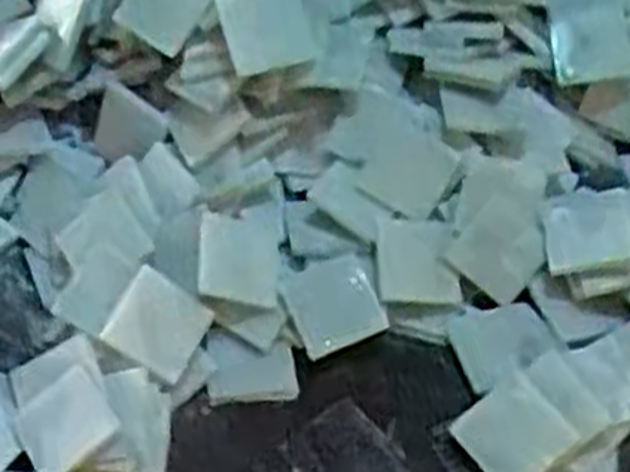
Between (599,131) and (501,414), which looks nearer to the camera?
(501,414)

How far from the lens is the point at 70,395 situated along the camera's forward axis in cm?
58.3

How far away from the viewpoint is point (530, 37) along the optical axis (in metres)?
0.618

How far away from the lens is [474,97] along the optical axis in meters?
0.609

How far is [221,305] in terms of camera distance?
0.602 meters

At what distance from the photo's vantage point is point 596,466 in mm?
550

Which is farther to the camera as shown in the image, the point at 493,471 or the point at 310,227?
the point at 310,227

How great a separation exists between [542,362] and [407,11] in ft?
0.671

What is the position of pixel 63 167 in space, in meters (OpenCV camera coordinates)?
(-0.155, -0.042, 0.659)

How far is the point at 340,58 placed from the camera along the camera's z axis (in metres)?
0.583

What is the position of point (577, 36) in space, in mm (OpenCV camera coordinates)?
(152, -116, 629)

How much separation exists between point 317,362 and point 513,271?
4.71 inches

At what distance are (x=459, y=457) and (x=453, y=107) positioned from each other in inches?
7.58

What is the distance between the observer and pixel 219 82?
0.590 m

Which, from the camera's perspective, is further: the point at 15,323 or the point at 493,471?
the point at 15,323

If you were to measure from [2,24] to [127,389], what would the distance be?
21.7 centimetres

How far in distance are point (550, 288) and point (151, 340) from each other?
222 millimetres

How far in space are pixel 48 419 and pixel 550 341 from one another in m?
0.274

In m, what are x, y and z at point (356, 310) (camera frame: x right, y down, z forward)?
(0.023, 0.042, 0.611)

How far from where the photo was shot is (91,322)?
60.3 cm

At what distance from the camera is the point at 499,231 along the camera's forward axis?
1.969ft
